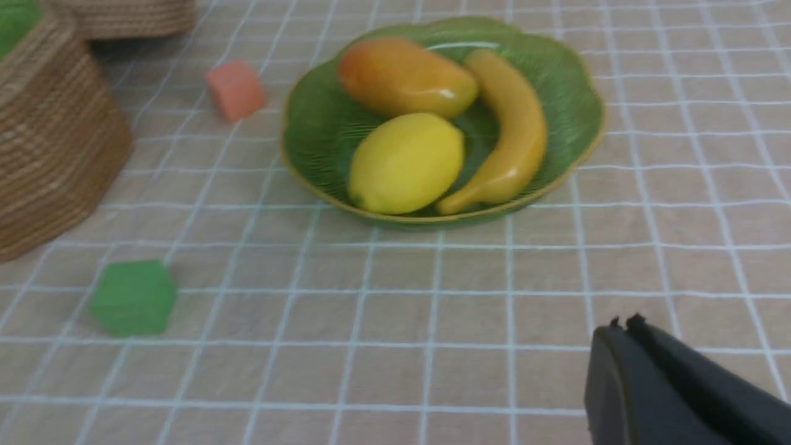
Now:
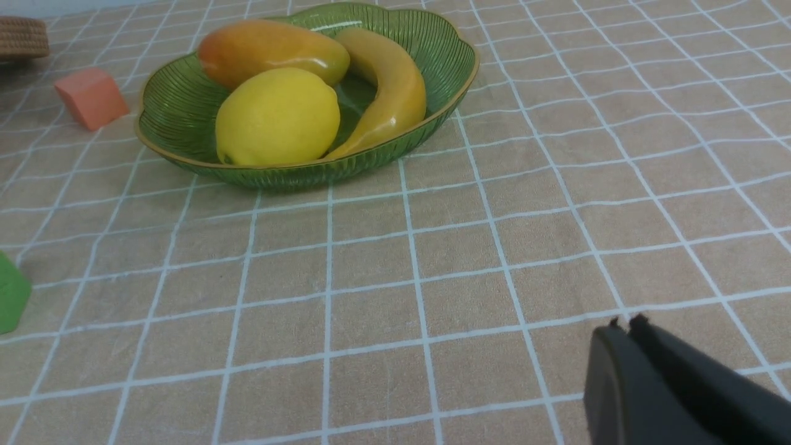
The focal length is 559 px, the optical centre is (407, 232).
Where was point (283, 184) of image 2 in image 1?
[399, 225]
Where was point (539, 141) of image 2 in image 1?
[648, 210]
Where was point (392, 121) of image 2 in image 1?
[509, 174]
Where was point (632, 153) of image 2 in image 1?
[736, 241]
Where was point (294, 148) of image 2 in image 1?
[414, 195]
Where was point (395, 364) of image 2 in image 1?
[483, 431]
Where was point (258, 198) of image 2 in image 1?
[375, 229]
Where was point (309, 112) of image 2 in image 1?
[432, 164]
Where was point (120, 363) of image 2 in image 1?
[255, 378]
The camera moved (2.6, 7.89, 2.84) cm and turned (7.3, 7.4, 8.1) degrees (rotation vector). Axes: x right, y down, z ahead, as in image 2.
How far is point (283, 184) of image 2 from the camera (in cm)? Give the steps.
In image 1: (399, 225)
Lens distortion: small
Without the rotation = (399, 225) rotated by (-7.3, -7.4, -8.1) degrees = (330, 303)
Shift in y = 303 - 184 = 119 px
Pixels from centre = 303 - 232 = 71 px
Depth = (focal length · move down - pixels from centre · move ahead) / shift = (559 · 7.89 - 71 · 2.84) / 119 = (4410.51 - 201.64) / 119 = 4208.87 / 119 = 35.4 cm
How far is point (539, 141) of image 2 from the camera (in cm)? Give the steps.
In image 1: (648, 210)
Lens distortion: small
Without the rotation = (648, 210) rotated by (-7.3, -7.4, -8.1) degrees = (566, 253)
Shift in y = 253 - 141 = 112 px
Pixels from centre = 253 - 232 = 21 px
Depth = (focal length · move down - pixels from centre · move ahead) / shift = (559 · 7.89 - 21 · 2.84) / 112 = (4410.51 - 59.64) / 112 = 4350.87 / 112 = 38.8 cm
